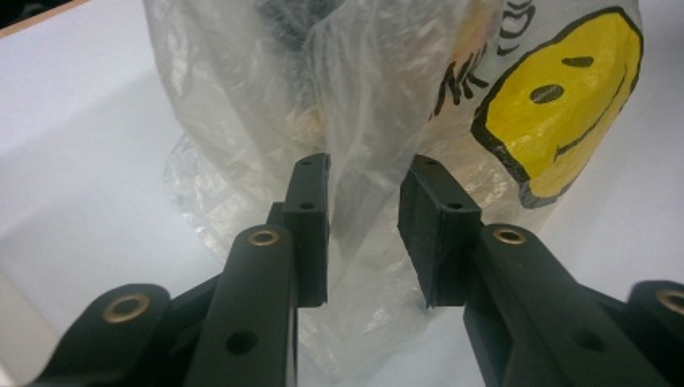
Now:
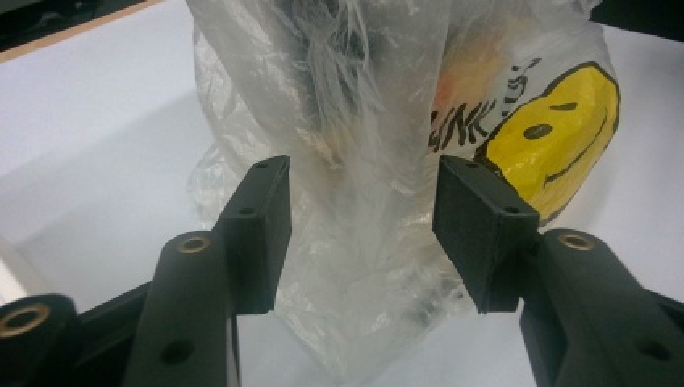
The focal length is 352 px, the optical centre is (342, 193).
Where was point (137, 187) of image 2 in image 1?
[115, 180]
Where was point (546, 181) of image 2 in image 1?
[556, 154]
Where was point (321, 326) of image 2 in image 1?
[315, 321]
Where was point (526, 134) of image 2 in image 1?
[533, 97]
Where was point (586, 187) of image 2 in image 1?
[597, 158]
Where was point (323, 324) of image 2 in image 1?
[317, 319]
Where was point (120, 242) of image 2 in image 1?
[97, 239]
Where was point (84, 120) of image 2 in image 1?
[57, 110]
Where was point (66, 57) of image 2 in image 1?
[36, 43]
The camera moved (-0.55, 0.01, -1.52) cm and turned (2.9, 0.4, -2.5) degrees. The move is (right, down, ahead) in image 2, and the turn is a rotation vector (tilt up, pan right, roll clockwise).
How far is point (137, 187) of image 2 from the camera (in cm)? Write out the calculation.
Match in image 1: (115, 180)
Lens distortion: small
Corrected for the turn = (115, 180) rotated by (-2.9, -0.4, 2.5) degrees = (112, 188)
Shift in x = 112 - 137 = -25 px
Pixels from centre = 112 - 342 = -230 px
Depth = (focal length * move right - pixels from centre * move ahead) / shift = (352 * (-0.55) - (-230) * (-1.52)) / (-25) = (-193.6 - 349.6) / (-25) = -543.2 / (-25) = 21.7 cm
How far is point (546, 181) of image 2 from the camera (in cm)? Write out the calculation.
Match in image 1: (556, 154)
Lens distortion: small
Corrected for the turn = (556, 154) rotated by (-2.9, -0.4, 2.5) degrees = (553, 181)
Shift in x = 553 - 546 = 7 px, too small to triangulate
Estimated depth: about 15.7 cm
